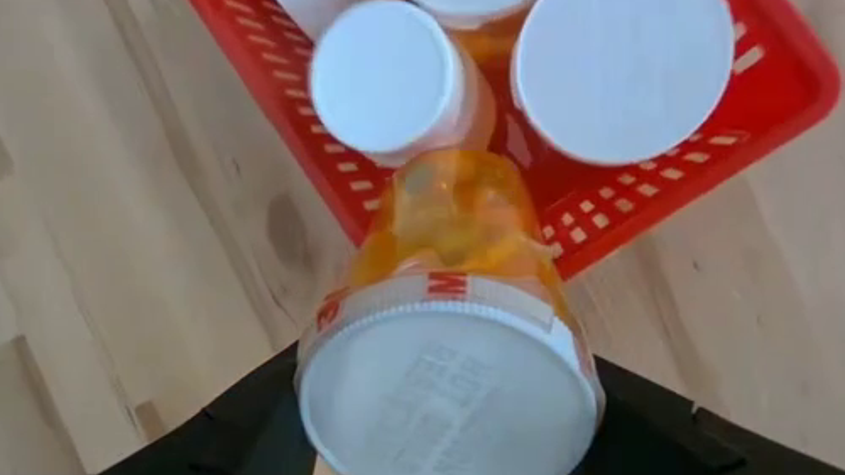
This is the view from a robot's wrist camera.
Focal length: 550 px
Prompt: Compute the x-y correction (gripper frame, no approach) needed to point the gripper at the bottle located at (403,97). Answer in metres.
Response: To center the bottle located at (403,97) on the tool axis, the gripper moves 0.007 metres to the left and 0.048 metres up.

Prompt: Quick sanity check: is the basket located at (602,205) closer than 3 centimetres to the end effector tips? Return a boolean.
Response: False

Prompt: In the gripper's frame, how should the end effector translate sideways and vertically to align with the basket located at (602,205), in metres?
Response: It's 0.044 metres to the right and 0.021 metres up.

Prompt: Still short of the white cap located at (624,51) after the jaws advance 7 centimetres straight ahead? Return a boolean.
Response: False

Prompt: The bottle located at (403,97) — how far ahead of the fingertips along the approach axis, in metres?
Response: Still 0.041 metres.

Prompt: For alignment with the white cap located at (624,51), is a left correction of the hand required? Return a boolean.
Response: False

